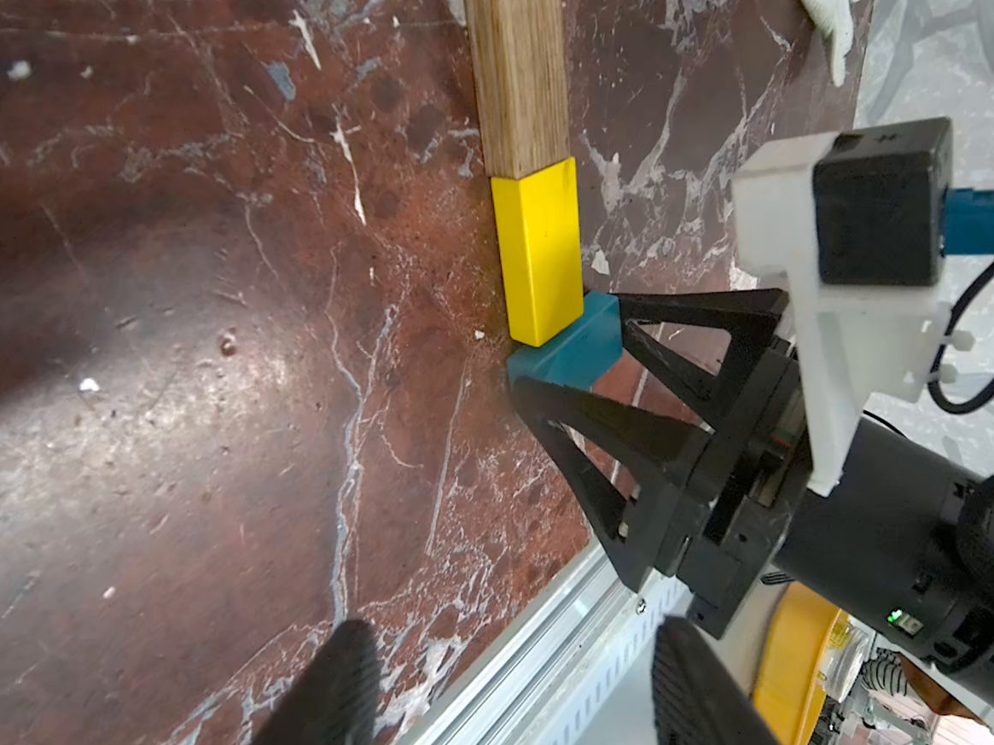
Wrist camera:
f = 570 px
Estimate the physical length of the yellow block located at column 539, row 242 from the picture. No need to be exact.

6cm

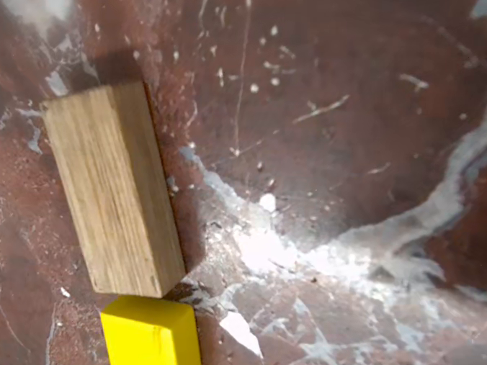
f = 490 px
Estimate the physical length of the brown wooden block located at column 101, row 129 from the picture. No need to be exact.

6cm

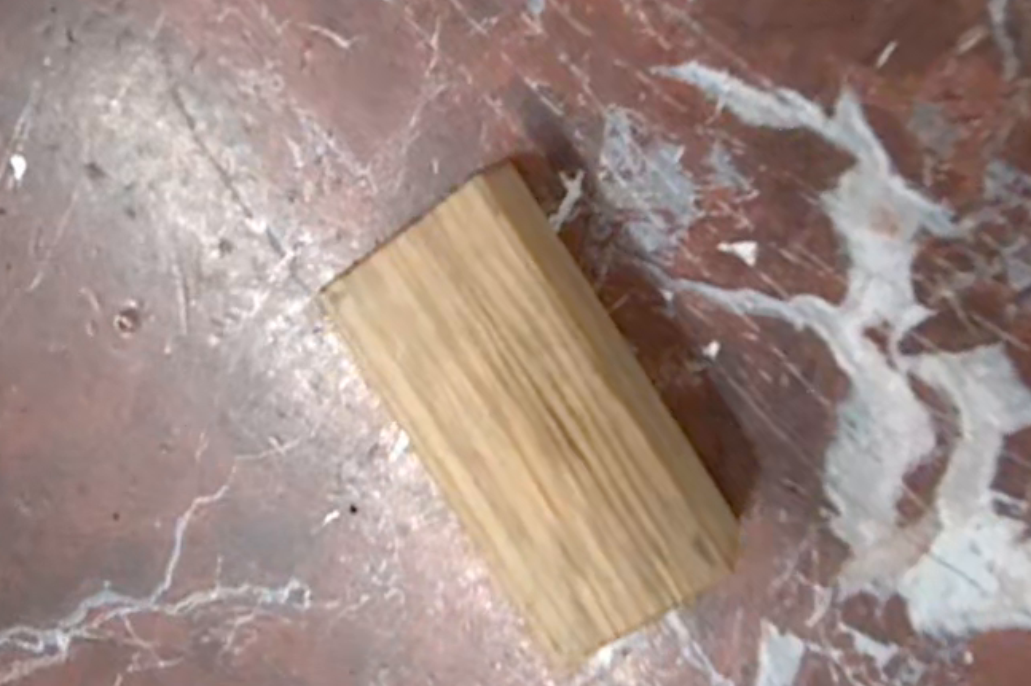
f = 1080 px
Estimate the physical length of the brown wood block located at column 474, row 327 from the picture. No need to be exact.

6cm

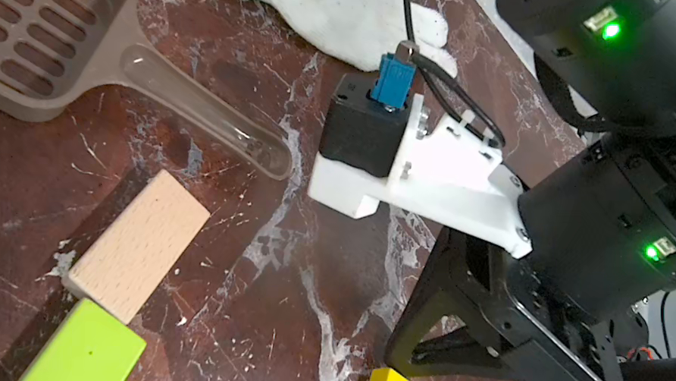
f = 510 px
Estimate the physical length of the wooden block located at column 129, row 259 from the picture. No need to be exact.

6cm

